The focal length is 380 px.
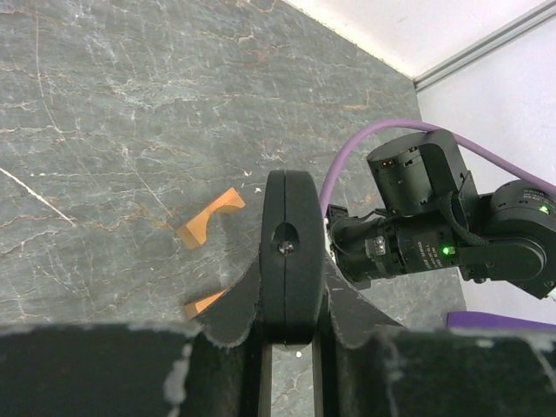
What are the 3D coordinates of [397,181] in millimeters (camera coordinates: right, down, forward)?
(94, -22, 291)

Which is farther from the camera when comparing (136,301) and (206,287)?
(206,287)

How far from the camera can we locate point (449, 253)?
0.29 meters

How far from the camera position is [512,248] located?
10.07 inches

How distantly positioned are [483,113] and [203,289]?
0.75 metres

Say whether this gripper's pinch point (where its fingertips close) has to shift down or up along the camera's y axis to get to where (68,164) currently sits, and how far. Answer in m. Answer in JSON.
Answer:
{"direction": "up", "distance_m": 0.058}

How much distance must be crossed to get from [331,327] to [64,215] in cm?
31.5

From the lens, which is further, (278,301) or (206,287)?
(206,287)

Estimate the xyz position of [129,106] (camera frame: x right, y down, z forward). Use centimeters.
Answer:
(-15.3, -10.5, 39.3)

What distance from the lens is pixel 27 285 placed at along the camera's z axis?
0.30 m

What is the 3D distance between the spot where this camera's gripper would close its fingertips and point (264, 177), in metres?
0.34

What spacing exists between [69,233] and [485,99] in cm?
84.9

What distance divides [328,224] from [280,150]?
0.602 feet

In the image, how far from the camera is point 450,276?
72.8 centimetres

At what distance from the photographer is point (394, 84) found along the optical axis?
31.91 inches

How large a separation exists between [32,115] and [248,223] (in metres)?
0.23

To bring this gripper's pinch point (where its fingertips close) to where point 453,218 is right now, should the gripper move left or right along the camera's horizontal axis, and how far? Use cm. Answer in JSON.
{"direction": "right", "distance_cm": 12.8}

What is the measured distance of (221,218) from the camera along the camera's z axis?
42.4 cm

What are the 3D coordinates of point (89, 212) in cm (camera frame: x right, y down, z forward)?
(-16.6, 0.3, 34.0)

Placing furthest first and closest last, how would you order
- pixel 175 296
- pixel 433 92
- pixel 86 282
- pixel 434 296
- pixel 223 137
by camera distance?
pixel 433 92 > pixel 434 296 > pixel 223 137 > pixel 175 296 > pixel 86 282

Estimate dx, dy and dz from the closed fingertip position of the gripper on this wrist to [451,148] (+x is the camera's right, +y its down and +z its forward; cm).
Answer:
(12.8, -6.6, 13.3)

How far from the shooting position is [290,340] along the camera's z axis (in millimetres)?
82

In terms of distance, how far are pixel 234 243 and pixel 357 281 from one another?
147 millimetres

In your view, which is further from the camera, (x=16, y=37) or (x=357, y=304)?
(x=16, y=37)

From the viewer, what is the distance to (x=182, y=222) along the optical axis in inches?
15.46

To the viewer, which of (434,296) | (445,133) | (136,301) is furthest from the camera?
(434,296)

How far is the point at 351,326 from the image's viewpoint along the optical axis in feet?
0.25
